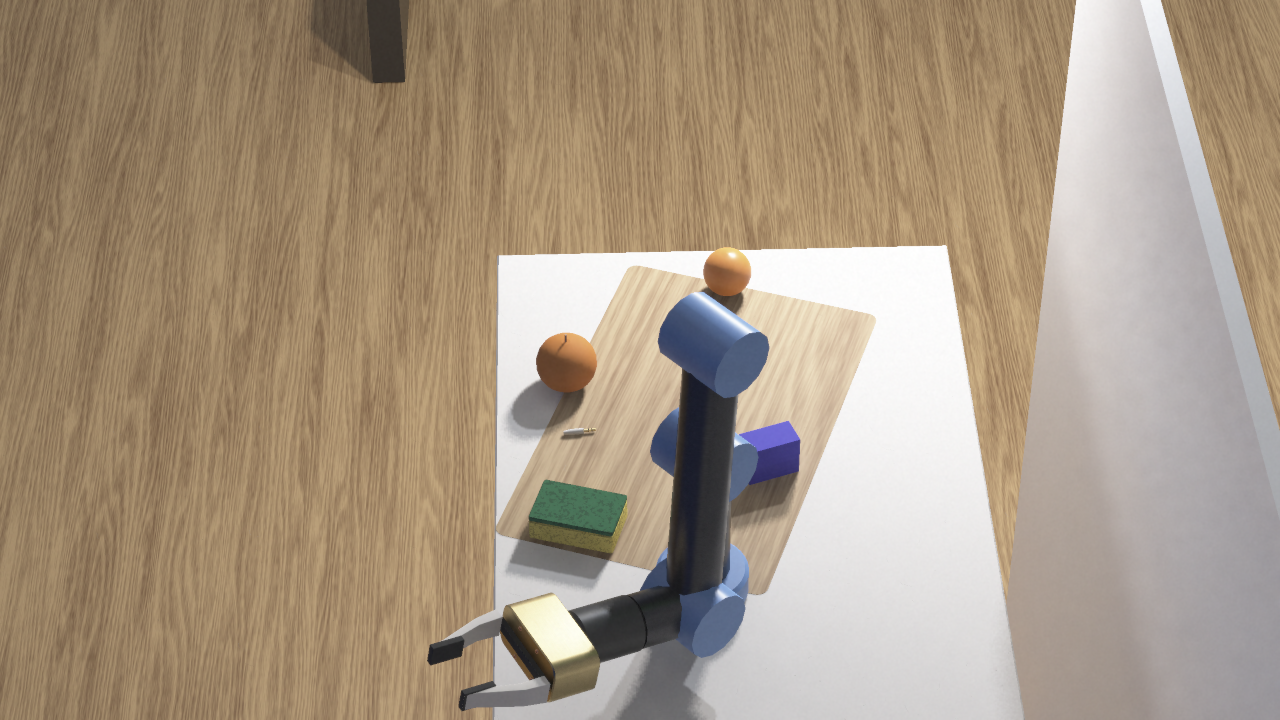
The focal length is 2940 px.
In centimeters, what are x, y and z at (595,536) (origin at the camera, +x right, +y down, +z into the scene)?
(-4.7, 18.8, 311.8)

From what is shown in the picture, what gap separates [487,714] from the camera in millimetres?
4111

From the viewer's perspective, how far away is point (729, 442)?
2889 millimetres

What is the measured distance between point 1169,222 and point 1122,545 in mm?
433

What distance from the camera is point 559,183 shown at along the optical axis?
16.366 ft

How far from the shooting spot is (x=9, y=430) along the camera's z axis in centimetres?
454.3

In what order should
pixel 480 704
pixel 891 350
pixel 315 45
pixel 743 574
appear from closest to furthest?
pixel 480 704 → pixel 743 574 → pixel 891 350 → pixel 315 45

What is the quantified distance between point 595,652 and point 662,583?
0.421 feet

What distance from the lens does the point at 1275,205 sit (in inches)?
194.35

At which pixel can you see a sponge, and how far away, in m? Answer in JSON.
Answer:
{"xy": [578, 516], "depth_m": 3.127}

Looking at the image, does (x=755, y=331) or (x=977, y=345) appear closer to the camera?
(x=755, y=331)

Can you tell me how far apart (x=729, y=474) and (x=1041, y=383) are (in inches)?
31.79

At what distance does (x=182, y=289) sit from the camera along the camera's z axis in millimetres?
4788

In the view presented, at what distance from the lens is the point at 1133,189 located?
2974 mm

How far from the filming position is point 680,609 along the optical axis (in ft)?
9.63

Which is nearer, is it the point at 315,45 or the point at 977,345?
the point at 977,345

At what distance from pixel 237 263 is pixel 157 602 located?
30.03 inches

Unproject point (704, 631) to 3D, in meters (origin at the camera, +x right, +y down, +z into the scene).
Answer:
(0.065, 0.272, 2.936)
